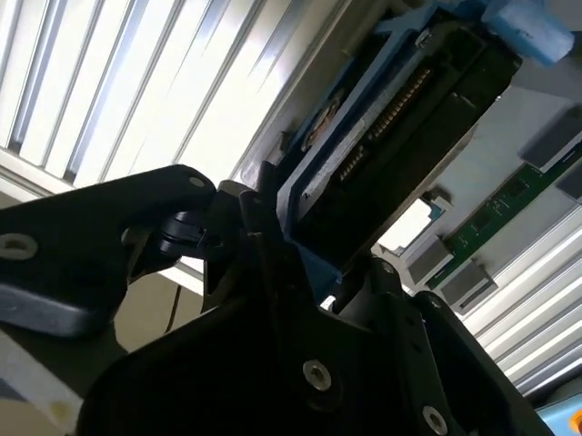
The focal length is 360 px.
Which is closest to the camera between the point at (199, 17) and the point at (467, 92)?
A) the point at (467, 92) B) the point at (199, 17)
A) the point at (467, 92)
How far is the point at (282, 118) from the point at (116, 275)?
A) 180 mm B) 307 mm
A) 180 mm
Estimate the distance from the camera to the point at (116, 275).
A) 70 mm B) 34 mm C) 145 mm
A) 70 mm
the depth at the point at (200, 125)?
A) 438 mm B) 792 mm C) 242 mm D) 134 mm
C) 242 mm
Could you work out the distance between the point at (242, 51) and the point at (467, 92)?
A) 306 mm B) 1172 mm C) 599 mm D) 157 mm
D) 157 mm
